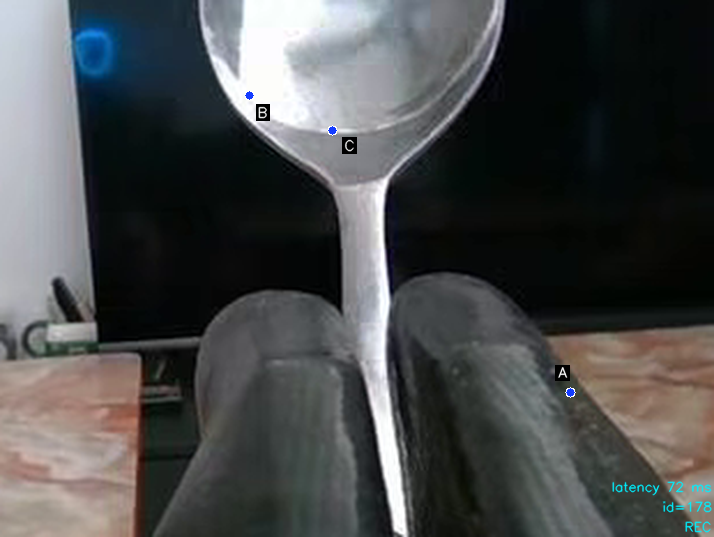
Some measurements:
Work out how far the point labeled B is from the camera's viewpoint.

about 12.0 centimetres

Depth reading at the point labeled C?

about 12.0 centimetres

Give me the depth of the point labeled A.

about 7.7 centimetres

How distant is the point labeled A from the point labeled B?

about 6.2 centimetres

